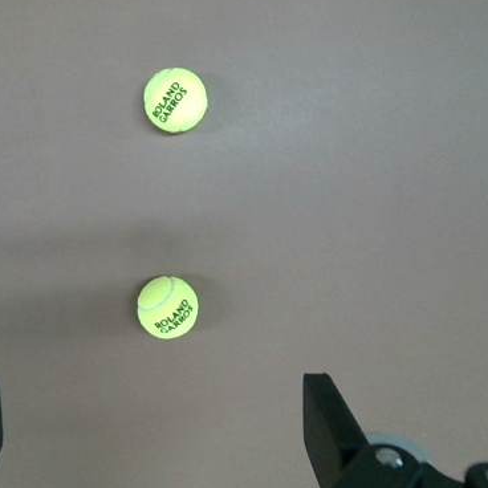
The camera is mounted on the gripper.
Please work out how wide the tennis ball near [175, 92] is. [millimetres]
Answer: I'd put it at 67 mm.
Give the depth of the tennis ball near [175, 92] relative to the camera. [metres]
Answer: Looks like 0.52 m.
